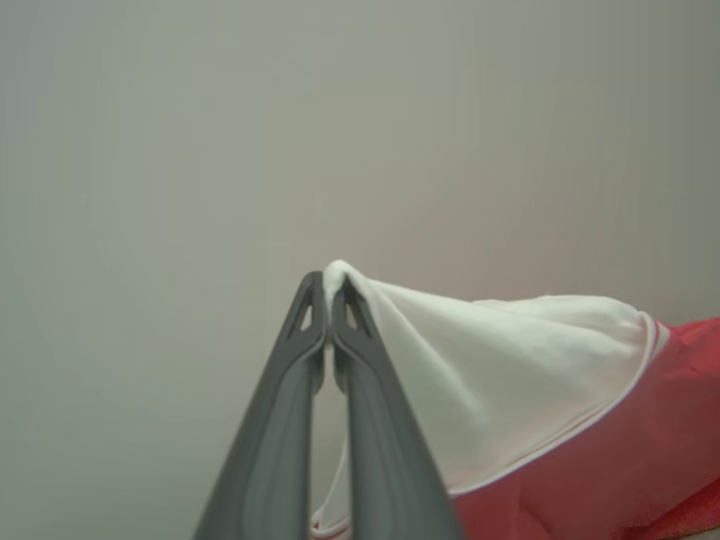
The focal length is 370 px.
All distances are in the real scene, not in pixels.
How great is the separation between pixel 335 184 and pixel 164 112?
0.432ft

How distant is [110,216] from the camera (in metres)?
0.251

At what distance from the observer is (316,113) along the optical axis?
26.0 cm

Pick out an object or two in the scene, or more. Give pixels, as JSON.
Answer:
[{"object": "red jersey", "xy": [677, 422]}, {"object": "white sleeve", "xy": [495, 362]}]

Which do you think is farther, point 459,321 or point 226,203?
point 226,203

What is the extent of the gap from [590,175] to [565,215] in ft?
0.122

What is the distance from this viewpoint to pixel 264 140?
0.847ft

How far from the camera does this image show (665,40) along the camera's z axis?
11.88 inches

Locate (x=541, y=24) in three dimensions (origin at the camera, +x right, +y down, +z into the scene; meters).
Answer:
(0.133, -0.180, 0.276)

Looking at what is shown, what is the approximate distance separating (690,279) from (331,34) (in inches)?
15.89

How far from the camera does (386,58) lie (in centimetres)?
26.3

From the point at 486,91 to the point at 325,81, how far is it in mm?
121

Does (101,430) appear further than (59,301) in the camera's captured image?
Yes

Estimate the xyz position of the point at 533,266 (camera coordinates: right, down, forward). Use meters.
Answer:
(0.150, -0.003, 0.340)

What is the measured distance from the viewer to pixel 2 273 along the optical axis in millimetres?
246

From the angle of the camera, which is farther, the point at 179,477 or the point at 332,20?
the point at 179,477

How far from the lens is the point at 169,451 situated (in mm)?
325

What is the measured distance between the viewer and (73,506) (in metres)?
0.324
